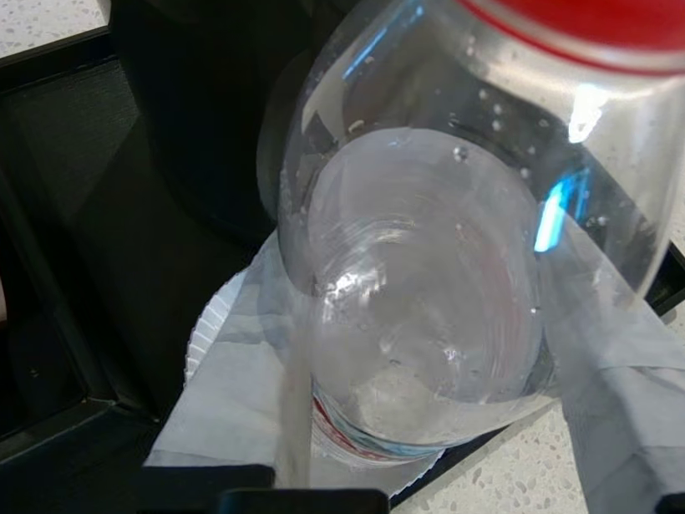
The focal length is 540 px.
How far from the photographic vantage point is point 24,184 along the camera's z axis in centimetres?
20.7

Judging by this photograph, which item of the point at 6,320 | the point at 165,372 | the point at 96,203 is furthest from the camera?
the point at 96,203

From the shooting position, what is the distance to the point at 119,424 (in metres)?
0.174

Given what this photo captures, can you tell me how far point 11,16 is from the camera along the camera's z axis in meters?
0.291

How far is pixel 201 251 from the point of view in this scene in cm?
24.6

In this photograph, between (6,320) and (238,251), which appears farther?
(238,251)

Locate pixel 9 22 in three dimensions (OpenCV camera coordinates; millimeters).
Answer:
(-172, -122, 289)

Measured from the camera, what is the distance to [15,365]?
0.640ft

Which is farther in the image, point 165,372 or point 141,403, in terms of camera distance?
point 165,372

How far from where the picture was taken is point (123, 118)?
26.6 cm

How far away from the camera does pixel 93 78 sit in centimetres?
27.2

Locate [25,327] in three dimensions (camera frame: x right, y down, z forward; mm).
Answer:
(-110, 24, 195)

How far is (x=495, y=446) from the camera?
0.732 feet

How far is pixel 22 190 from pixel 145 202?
61 mm

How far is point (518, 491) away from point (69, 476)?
6.65 inches

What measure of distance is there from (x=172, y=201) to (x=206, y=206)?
3.3cm

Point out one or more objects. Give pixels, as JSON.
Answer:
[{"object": "round white coaster", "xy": [207, 326]}, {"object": "bottle", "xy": [475, 117]}, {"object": "kettle", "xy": [200, 75]}]
